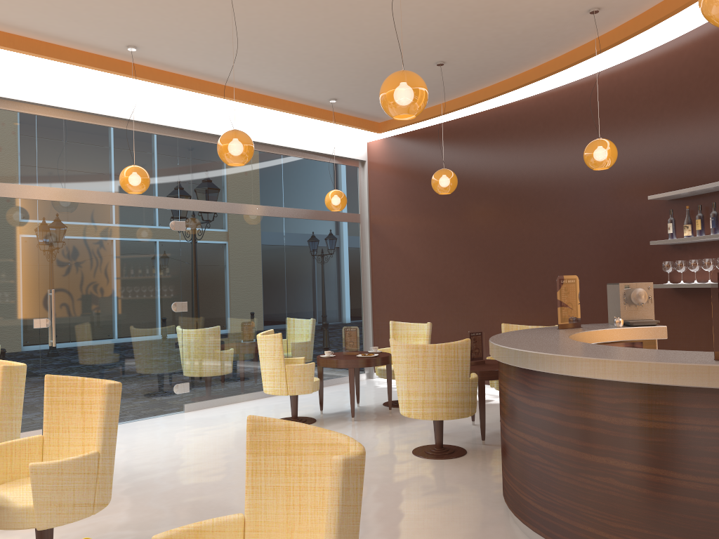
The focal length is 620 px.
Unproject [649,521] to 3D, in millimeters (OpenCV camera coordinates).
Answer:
(1321, 1152, 2841)

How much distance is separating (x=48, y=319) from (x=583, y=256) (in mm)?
5941

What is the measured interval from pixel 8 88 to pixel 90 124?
0.88m

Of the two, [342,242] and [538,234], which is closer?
[538,234]

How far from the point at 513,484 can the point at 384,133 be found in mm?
7026

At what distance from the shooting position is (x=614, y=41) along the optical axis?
6.28m

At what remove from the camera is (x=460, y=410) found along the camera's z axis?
5193 mm

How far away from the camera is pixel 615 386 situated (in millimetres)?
2954

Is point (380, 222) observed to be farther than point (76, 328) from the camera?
Yes

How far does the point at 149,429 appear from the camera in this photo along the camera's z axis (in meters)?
6.74

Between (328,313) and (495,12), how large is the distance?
503cm

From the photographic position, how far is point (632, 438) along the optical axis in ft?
9.50

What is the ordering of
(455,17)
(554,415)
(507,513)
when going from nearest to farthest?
(554,415) → (507,513) → (455,17)

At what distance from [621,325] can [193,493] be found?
346 cm

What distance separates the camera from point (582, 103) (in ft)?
23.6

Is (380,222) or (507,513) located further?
(380,222)

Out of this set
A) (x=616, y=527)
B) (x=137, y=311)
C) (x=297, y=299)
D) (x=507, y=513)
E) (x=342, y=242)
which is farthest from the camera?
(x=342, y=242)

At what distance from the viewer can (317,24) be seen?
235 inches

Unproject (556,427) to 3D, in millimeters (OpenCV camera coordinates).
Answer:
(1029, 824, 3253)

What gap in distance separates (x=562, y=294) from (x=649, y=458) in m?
2.12

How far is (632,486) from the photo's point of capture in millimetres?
2897

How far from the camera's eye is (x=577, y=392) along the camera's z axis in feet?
10.2

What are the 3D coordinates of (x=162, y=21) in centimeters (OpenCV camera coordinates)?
(-183, -231, 579)
